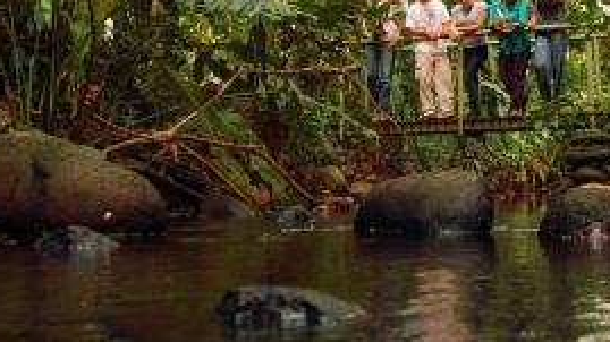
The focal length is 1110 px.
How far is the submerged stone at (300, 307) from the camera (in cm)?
285.2
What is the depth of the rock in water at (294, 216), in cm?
729.3
